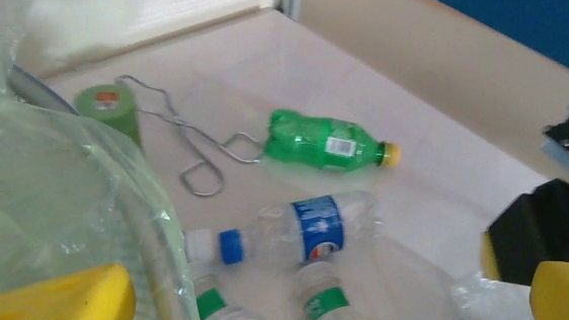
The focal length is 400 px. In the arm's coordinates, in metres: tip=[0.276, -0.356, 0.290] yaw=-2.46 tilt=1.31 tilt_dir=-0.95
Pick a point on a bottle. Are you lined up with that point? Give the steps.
Bottle: at (318, 142)
Spot straight below the gripper: below the picture
Gap right in the picture ≈ 0.034 m
Gap up in the picture ≈ 0.286 m
Picture right, in the arm's axes = (cos(yaw), sin(yaw)) = (cos(-2.46), sin(-2.46)) = (-0.777, -0.630)
Picture up, in the arm's axes = (-sin(yaw), cos(yaw)) = (0.630, -0.777)
Move = gap right * picture right + gap up * picture up = 0.034 * (-0.777, -0.630) + 0.286 * (0.630, -0.777) = (0.154, -0.244) m
Target = tip + move = (0.276, -0.356) + (0.154, -0.244) = (0.430, -0.600) m
Length of the move = sqrt(0.154^2 + (-0.244)^2) = 0.289 m
Lined up (within 0.02 m)? 0.289 >= 0.02, so no
